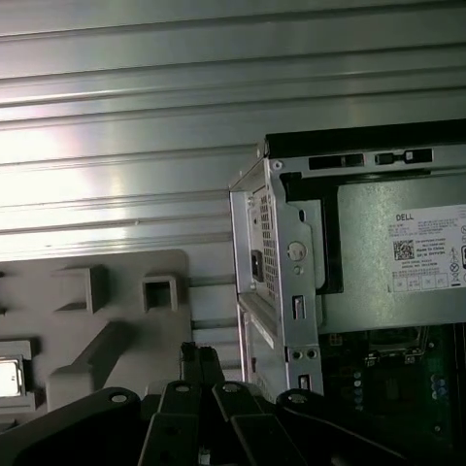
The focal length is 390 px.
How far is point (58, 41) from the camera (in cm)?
35.6
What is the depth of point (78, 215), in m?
0.358
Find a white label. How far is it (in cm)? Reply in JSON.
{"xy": [441, 245], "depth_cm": 19.6}
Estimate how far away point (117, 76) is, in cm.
35.5
